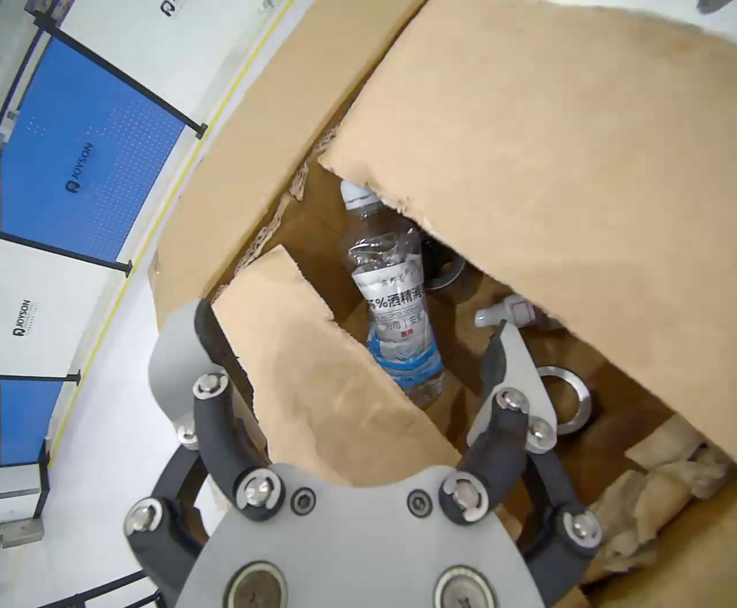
sensor-to-surface at 104,189 distance ... 2.07 metres
greater camera distance (the surface at 230,97, the surface at 473,73) ... the surface at 230,97
the surface at 110,578 depth (from camera) ... 1.67 metres
the surface at 168,137 depth estimate ... 2.16 metres
the surface at 449,240 depth from viewpoint ... 0.13 metres
camera range to the surface at 345,27 ... 0.18 metres
true distance the surface at 104,189 to the surface at 345,27 ... 2.87 metres
